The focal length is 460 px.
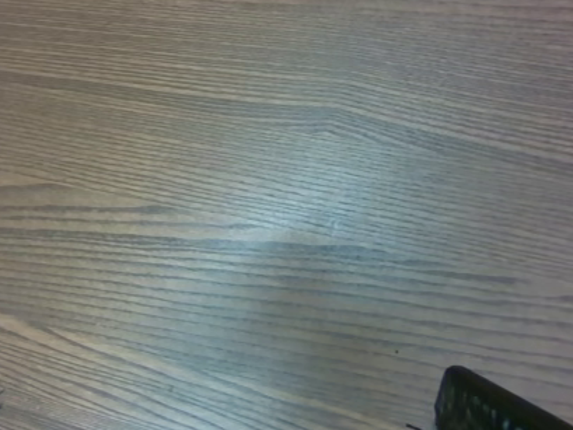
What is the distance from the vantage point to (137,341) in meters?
0.353

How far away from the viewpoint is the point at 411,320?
13.68 inches

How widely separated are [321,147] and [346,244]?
77 mm

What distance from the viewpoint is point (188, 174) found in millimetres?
363

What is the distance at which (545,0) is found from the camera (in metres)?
0.364

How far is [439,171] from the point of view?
356mm

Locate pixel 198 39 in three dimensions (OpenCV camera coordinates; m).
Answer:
(-0.074, -0.146, 0.373)

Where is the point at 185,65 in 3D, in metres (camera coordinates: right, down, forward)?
(-0.084, -0.125, 0.371)

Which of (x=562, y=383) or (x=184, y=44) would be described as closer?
(x=562, y=383)

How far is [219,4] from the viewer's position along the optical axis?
0.375 meters

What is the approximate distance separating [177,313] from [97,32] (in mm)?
251

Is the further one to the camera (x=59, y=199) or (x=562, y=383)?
(x=59, y=199)

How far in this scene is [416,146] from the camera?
35.9 cm

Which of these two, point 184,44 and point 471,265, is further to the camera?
point 184,44

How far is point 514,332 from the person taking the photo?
0.344 m

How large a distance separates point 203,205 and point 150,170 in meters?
0.054

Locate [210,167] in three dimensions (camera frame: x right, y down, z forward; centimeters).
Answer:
(-6.2, -3.8, 36.3)

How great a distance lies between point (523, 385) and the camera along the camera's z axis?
0.341 m

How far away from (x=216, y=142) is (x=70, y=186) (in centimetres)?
13.1

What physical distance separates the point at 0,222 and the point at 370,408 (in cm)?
33.9

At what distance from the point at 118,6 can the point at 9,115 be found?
0.449 feet
